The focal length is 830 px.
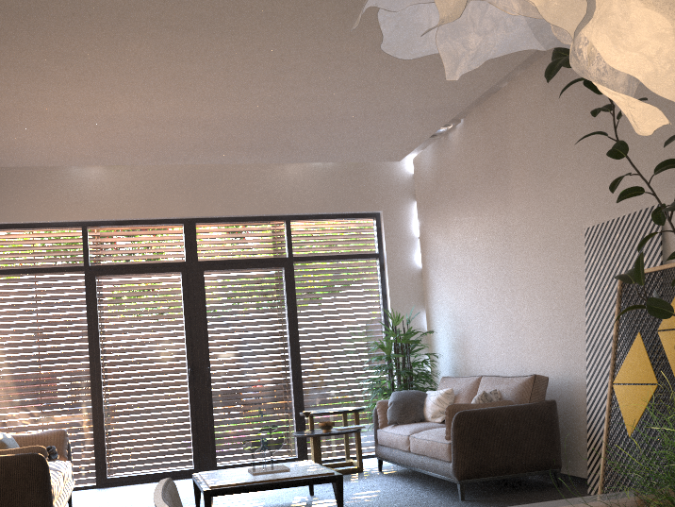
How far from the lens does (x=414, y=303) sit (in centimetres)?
999

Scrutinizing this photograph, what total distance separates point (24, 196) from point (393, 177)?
4187 millimetres

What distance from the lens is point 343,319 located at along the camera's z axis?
9922 millimetres

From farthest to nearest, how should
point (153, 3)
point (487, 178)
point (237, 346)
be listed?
point (237, 346) > point (487, 178) > point (153, 3)

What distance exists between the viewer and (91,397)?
904 centimetres

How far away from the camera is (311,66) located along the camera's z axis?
6.55m

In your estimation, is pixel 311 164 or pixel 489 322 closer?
pixel 489 322

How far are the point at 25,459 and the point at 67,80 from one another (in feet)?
9.28

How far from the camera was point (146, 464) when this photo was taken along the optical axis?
30.0 ft

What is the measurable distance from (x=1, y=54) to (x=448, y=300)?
17.3ft

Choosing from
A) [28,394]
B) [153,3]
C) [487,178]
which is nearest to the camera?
[153,3]

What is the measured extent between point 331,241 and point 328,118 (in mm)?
2384

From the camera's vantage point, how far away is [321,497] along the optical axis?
23.2ft

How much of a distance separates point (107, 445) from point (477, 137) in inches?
202

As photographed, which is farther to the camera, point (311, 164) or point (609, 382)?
point (311, 164)

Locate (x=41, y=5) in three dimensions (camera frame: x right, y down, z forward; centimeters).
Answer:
(-179, -150, 519)

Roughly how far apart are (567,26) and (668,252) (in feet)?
15.3

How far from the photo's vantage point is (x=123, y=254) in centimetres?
943

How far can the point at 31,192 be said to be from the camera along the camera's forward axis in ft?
29.9

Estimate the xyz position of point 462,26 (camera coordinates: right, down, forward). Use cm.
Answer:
(24, -43, 160)

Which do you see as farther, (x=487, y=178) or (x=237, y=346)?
(x=237, y=346)

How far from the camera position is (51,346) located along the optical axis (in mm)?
9094

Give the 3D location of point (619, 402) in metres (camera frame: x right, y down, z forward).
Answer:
(1.93, 1.02, 5.63)
